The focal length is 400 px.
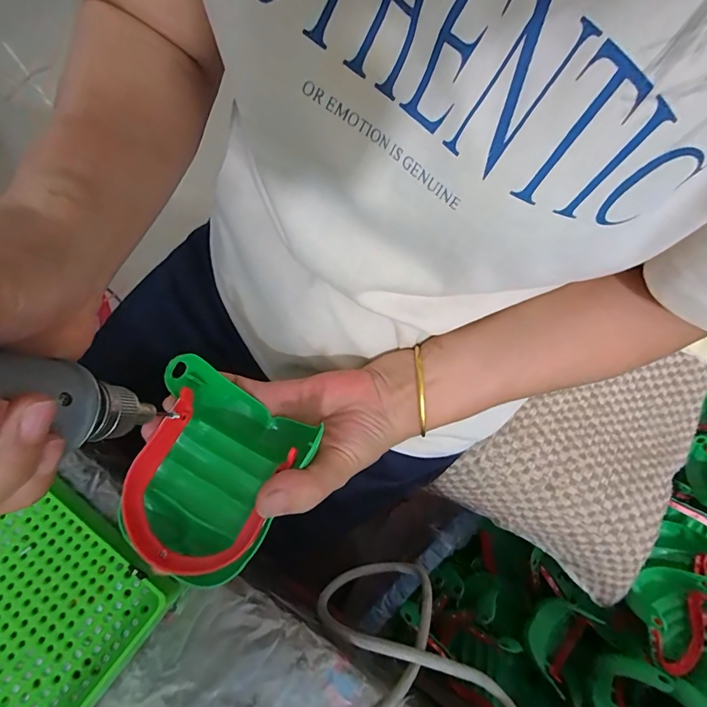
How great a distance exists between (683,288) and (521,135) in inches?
5.73

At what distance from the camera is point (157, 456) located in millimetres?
212

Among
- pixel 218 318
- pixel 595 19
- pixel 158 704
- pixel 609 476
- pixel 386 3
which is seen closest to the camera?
pixel 595 19

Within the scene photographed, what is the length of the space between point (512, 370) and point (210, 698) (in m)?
0.263

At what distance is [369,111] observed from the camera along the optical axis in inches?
6.70

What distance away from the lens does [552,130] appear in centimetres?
14.1

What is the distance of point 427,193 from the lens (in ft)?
0.570

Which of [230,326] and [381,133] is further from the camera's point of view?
[230,326]

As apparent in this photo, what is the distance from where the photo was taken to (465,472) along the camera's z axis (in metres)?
0.444

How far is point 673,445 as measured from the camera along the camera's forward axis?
463 mm

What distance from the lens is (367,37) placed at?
157 mm

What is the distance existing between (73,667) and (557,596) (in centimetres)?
49.4

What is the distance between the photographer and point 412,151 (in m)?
0.169

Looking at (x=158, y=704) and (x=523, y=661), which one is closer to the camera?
(x=158, y=704)

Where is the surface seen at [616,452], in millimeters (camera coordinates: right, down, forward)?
(291, 109, 440)

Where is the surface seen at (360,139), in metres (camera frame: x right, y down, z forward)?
(0.003, -0.095, 0.178)

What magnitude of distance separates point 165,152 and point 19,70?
220.3cm

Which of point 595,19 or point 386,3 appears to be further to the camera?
point 386,3

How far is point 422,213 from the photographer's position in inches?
7.15

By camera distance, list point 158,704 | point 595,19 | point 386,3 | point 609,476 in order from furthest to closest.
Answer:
point 609,476, point 158,704, point 386,3, point 595,19

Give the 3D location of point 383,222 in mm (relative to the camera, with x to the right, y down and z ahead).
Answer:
(15, -66, 199)

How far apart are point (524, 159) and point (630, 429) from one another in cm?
43.4

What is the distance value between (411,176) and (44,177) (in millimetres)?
143
